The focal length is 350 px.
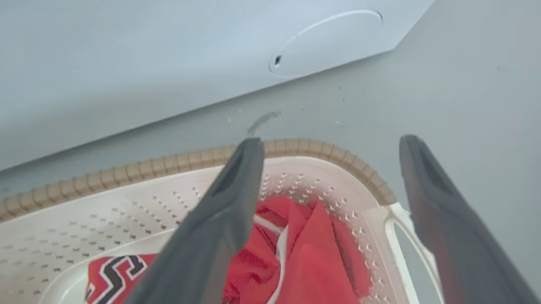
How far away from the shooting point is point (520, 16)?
1.457ft

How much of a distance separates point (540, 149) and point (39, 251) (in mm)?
530

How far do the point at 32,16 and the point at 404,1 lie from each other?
249 mm

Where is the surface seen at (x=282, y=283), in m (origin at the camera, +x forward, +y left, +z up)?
(0.232, -0.008, -0.084)

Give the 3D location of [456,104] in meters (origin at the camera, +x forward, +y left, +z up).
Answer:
(0.409, -0.236, 0.060)

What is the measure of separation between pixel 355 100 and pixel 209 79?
0.589 feet

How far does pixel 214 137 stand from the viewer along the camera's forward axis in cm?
38.3

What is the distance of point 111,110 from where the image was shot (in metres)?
0.31

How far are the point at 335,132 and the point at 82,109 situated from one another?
0.779 feet

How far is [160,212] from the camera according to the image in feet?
0.95

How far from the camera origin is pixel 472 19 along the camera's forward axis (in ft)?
1.44

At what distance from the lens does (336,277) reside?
24.0cm

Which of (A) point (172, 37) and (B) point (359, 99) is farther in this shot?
(B) point (359, 99)

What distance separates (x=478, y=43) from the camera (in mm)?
431

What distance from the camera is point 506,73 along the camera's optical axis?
0.42m

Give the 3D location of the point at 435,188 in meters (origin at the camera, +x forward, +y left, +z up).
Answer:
(0.077, -0.038, -0.009)

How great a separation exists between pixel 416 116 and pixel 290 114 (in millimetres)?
155

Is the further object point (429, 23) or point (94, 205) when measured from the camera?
point (429, 23)

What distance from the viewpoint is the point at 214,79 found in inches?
12.29

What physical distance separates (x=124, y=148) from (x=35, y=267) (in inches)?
4.85

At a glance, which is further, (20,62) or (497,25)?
(497,25)
